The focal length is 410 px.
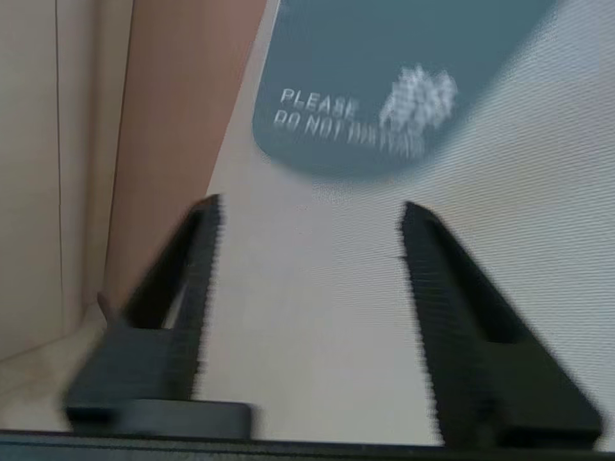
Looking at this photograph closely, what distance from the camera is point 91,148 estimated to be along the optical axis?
64.3cm

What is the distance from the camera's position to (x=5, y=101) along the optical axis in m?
0.468

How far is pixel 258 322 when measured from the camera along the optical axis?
0.369 meters

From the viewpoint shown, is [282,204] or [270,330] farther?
[270,330]

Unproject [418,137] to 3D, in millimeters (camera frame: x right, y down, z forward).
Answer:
(55, -47, 214)

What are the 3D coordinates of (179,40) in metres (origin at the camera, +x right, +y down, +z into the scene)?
(-0.156, -0.232, 0.490)

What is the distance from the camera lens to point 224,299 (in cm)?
40.1

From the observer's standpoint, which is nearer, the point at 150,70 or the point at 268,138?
the point at 268,138

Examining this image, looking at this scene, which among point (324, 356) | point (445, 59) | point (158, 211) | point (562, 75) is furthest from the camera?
point (158, 211)

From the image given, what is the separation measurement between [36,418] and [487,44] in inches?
38.36

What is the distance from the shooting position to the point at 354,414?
31.4cm

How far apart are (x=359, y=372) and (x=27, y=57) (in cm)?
49.8

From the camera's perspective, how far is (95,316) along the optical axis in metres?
0.952

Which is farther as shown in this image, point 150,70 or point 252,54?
point 150,70

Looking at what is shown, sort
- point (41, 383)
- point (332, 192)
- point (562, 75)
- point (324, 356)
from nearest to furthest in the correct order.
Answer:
point (562, 75) → point (332, 192) → point (324, 356) → point (41, 383)

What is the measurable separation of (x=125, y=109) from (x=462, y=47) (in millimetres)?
612

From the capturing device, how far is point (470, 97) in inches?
7.52

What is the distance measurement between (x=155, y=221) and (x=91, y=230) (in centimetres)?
20.4

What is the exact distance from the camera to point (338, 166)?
0.255 metres

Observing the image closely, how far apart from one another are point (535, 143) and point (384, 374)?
172mm

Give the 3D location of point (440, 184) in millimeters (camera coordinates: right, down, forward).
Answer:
(66, -23, 213)

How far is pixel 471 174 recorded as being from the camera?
20.1 centimetres

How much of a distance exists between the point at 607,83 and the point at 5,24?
0.531 metres
